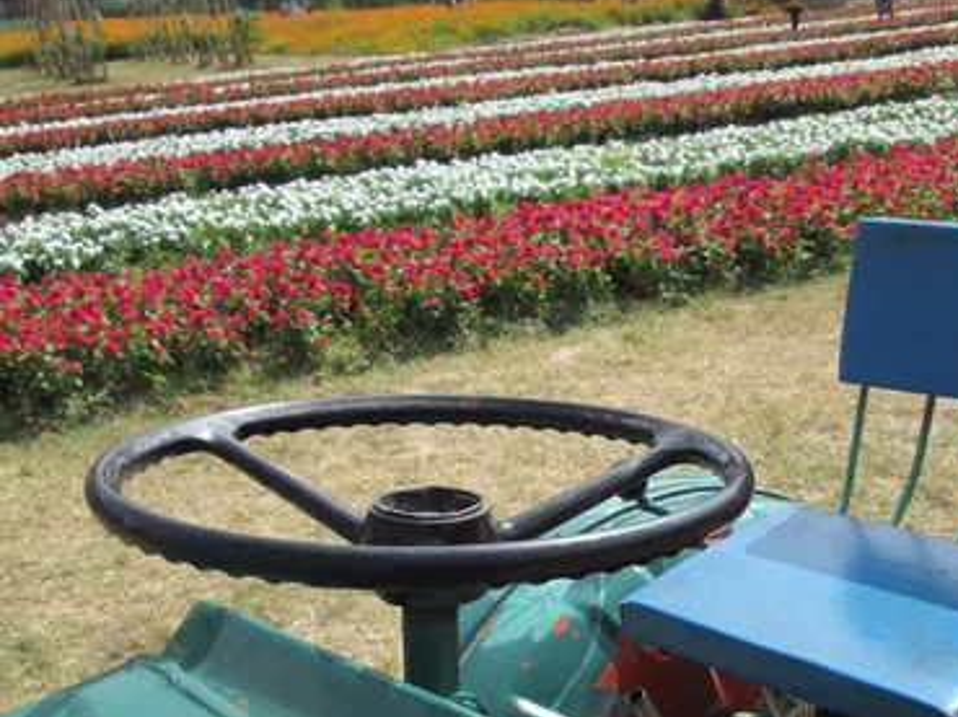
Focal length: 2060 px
> How long is the black steering wheel rim in actual size?
Options: 0.49 meters | 0.86 meters
0.49 meters
> Camera-to-seat cushion at column 868, row 619 range?
Options: 1.15 meters | 1.64 meters
1.64 meters
> distance from the seat cushion at column 868, row 619 to the black steering wheel rim at column 423, row 562?
Options: 0.22 meters | 0.77 meters | 0.41 meters | 1.45 meters
0.41 meters
> What's the distance from my viewpoint to the black steering wheel rim?
Options: 1.41 meters | 2.68 meters | 0.74 meters
1.41 meters
